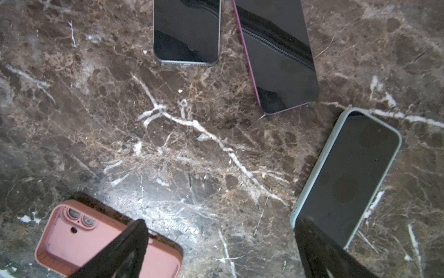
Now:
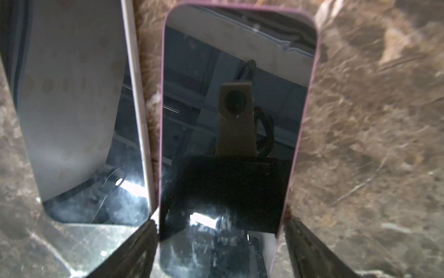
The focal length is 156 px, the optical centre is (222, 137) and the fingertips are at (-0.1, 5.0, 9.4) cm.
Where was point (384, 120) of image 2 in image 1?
[331, 18]
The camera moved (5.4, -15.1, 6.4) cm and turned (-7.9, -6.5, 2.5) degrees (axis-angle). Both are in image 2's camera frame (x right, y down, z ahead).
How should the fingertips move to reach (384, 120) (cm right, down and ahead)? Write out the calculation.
In image 1: (331, 18)
Lens distortion: small, but non-square pixels can throw off triangulation
Depth by eye ≈ 8.2 cm
Right of the camera = (x − centre x) × depth ÷ focal length = (384 − 222) × 8.2 ÷ 156 = 8.5 cm
Down from the camera = (y − centre y) × depth ÷ focal length = (120 − 137) × 8.2 ÷ 156 = -0.9 cm
From the fingertips = (right, down, depth) − fingertips = (8.5, -0.9, 8.2) − (-0.1, 5.0, 9.4) = (8.6, -5.9, -1.2) cm
Would the fingertips close on that exact spot? no
